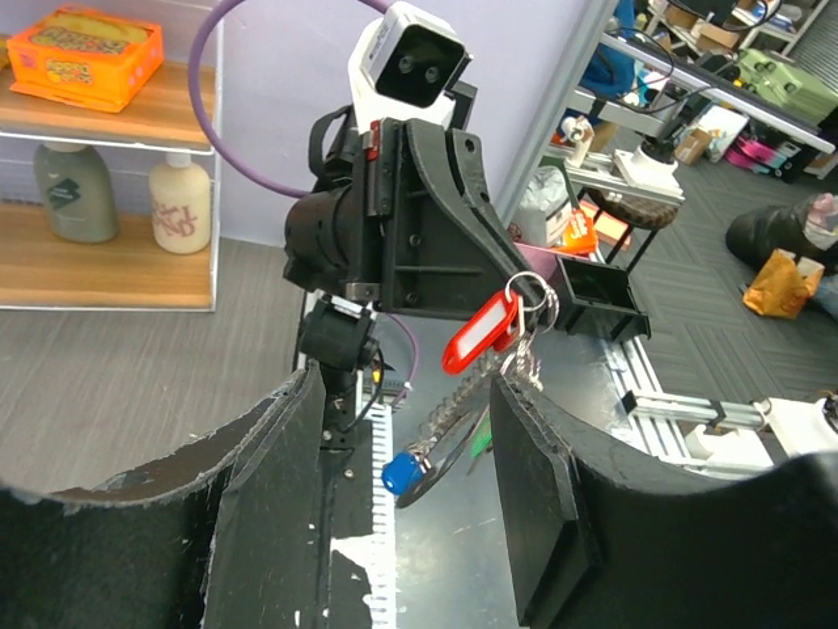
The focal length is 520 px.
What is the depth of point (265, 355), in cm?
68.7
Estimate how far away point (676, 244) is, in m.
2.939
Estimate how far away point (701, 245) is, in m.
3.011
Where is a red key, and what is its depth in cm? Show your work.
Pixel: (490, 326)
Edges: (469, 322), (496, 349)
Size in the image = √((496 − 469)² + (349 − 322)²) = 38 px
Actual size ≈ 1.7 cm
Distance = focal length × actual size ÷ size in the image = 520 × 1.7 ÷ 38 = 23.3 cm
